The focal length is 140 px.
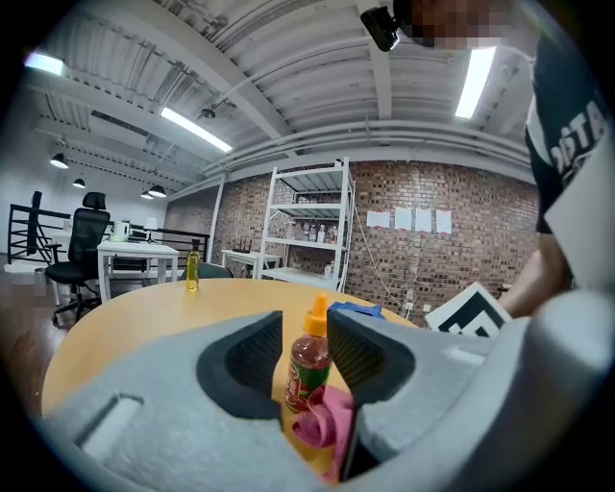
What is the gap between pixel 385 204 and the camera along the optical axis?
5.904ft

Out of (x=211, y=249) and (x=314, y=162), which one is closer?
(x=314, y=162)

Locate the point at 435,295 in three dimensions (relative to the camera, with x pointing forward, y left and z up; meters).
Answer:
(1.430, -1.661, -0.690)

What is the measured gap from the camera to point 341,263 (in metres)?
1.957

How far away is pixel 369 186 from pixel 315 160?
1.032 meters

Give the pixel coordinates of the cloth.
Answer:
(327, 427)

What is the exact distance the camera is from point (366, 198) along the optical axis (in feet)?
6.282

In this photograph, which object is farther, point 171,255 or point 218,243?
point 218,243

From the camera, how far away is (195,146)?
7.377 ft

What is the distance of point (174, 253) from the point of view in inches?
46.85

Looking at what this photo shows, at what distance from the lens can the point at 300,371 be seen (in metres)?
0.136

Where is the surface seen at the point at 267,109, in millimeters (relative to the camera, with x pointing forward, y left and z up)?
(1590, 544, 1883)

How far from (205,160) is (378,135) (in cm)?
392.1

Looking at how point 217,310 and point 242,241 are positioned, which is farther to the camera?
point 242,241

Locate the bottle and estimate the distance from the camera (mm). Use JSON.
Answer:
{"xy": [308, 361], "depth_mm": 136}

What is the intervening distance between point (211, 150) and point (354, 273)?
375.9cm

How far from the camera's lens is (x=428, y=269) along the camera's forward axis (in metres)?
1.509

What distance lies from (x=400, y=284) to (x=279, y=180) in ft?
8.548

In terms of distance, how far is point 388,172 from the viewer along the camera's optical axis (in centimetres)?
180.0
